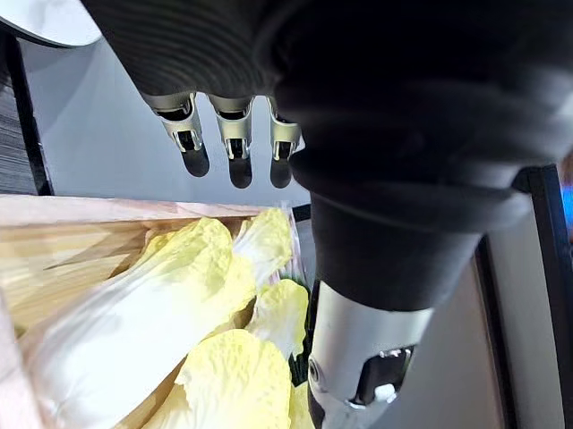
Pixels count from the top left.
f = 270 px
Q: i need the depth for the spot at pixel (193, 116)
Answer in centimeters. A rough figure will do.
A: ~14 centimeters
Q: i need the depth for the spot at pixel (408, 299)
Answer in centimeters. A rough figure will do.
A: ~7 centimeters
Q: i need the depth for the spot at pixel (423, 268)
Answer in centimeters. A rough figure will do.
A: ~6 centimeters
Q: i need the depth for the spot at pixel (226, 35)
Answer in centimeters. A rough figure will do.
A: ~6 centimeters
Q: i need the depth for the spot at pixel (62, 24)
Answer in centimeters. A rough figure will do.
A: ~57 centimeters
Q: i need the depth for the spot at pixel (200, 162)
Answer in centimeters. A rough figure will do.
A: ~17 centimeters
